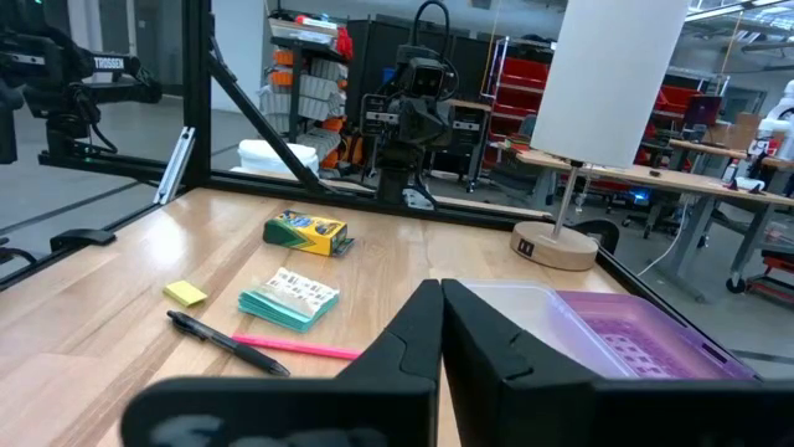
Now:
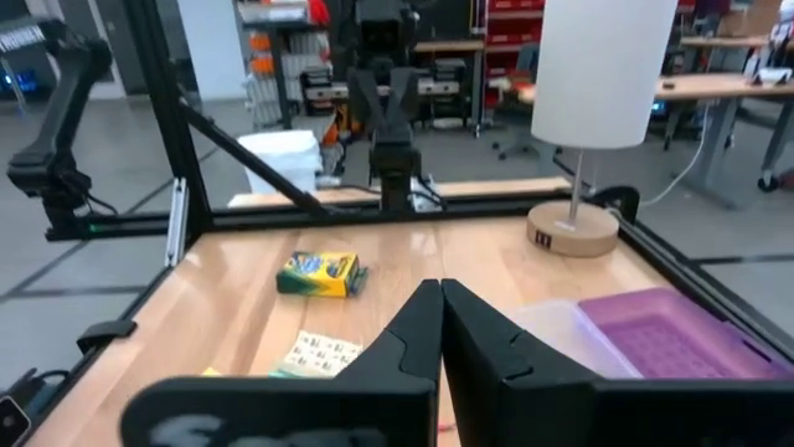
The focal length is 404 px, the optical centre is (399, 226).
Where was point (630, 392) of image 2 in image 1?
on the gripper
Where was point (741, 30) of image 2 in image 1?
[723, 141]
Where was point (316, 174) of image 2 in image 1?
hidden
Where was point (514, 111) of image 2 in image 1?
[508, 174]
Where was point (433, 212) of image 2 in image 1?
[424, 210]
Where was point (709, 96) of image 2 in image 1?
[690, 189]
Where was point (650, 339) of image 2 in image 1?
[617, 336]
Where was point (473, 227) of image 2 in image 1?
[460, 231]
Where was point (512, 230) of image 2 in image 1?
[497, 239]
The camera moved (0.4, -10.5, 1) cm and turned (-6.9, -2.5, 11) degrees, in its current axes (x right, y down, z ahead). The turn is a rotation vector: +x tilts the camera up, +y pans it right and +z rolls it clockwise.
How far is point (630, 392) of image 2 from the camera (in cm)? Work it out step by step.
In image 1: it moves with the camera, so can't triangulate
Depth by eye ≈ 3.5 cm
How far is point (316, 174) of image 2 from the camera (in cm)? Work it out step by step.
In image 1: hidden, so can't triangulate
Depth by eye ≈ 216.3 cm
